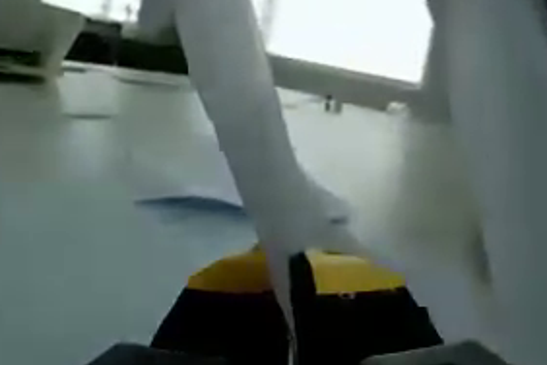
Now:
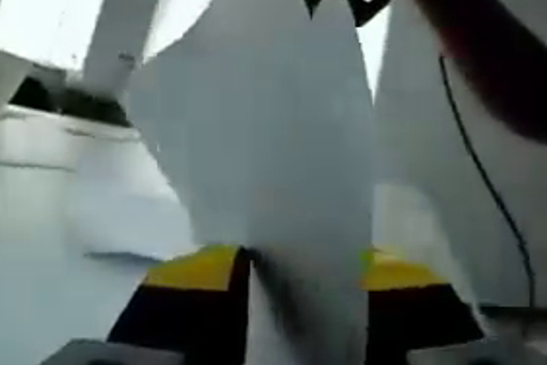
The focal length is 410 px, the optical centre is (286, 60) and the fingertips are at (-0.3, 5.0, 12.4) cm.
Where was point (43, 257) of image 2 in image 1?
[110, 209]
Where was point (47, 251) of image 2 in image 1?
[114, 203]
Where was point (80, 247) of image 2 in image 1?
[148, 197]
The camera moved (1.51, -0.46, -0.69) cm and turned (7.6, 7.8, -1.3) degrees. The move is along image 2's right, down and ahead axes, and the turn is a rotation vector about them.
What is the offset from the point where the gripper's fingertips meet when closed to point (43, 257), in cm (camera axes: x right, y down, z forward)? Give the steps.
In image 1: (110, 209)
Lens distortion: too large to triangulate
Estimated depth ≈ 24.1 cm
Right of the camera ≈ -18.2 cm
Down from the camera ≈ 14.7 cm
From the fingertips = (right, down, depth) − fingertips = (-18.2, 14.7, 24.1) − (-0.3, 5.0, 12.4) = (-17.9, 9.7, 11.7) cm
Would the fingertips close on that exact spot? no
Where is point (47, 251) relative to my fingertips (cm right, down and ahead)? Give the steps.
In image 1: (114, 203)
Lens distortion: too large to triangulate
Estimated depth ≈ 25.3 cm
Right of the camera ≈ -18.5 cm
Down from the camera ≈ 14.8 cm
From the fingertips = (right, down, depth) − fingertips = (-18.5, 14.8, 25.3) − (-0.3, 5.0, 12.4) = (-18.2, 9.8, 12.9) cm
Would the fingertips close on that exact spot? no
